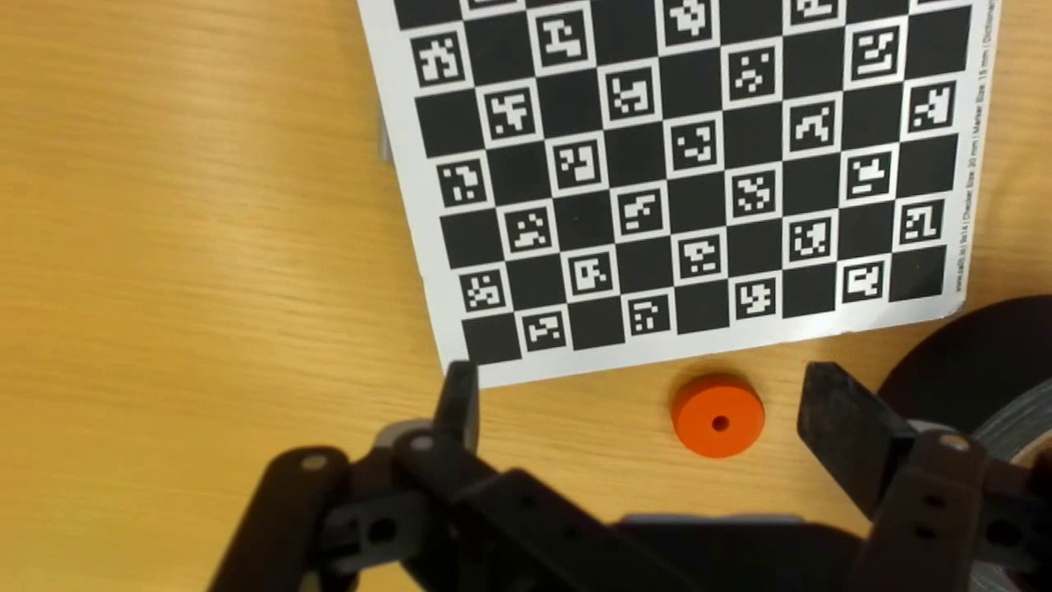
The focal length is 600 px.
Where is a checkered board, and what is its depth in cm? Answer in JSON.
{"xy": [688, 163], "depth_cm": 20.5}
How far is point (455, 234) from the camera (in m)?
0.211
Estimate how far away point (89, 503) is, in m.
0.288
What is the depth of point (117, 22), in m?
0.209
